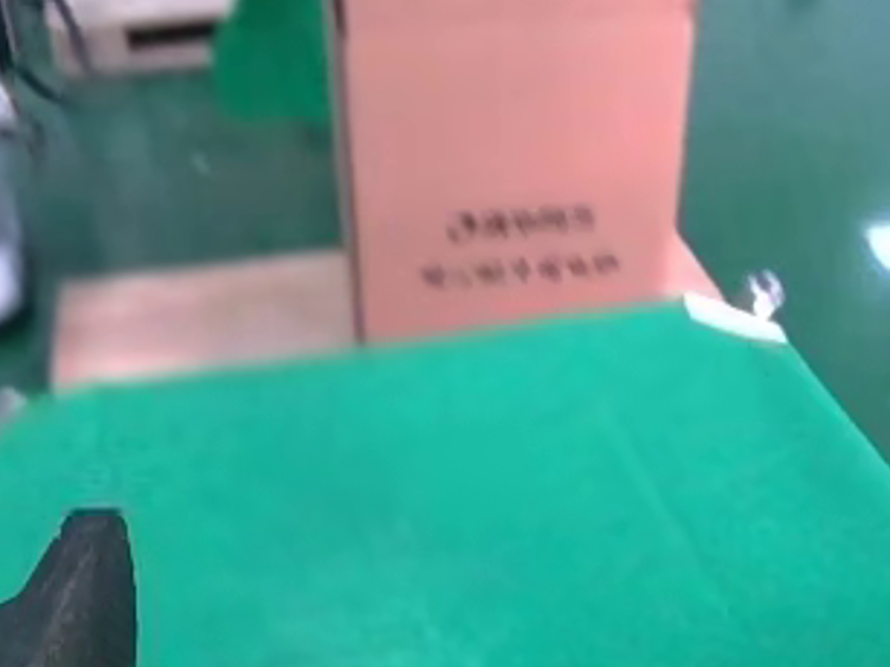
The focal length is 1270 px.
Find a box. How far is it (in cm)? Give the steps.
Pixel: (511, 42)
Endpoints: (336, 93), (691, 69)
Size in pixels = sqrt((691 - 336)**2 + (93 - 69)**2) = 356 px
True size ~ 41.6 cm
Distance = focal length * true size / size in pixels = 1270 * 41.6 / 356 = 148.4 cm
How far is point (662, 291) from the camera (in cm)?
164.8
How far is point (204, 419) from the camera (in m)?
0.85
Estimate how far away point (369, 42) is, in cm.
136.2
